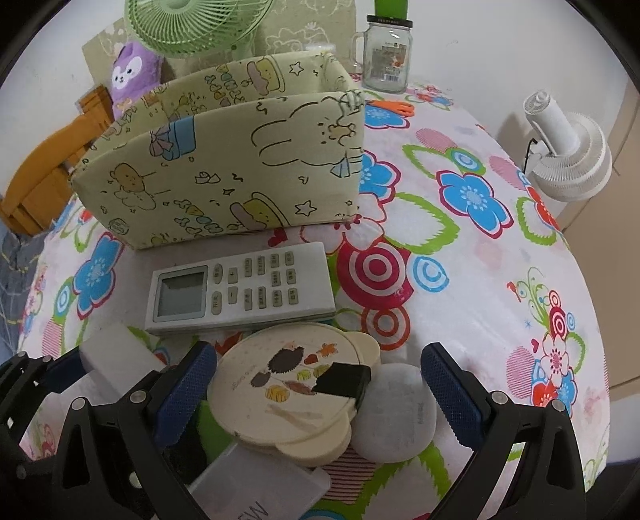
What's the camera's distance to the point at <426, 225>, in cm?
17.4 centimeters
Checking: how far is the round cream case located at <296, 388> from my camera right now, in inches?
3.7 inches
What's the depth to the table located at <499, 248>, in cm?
16.2 centimeters
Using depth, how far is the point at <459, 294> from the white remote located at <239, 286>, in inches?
5.5 inches
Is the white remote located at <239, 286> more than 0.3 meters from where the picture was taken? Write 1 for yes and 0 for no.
0
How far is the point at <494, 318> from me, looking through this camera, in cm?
13.5 centimeters
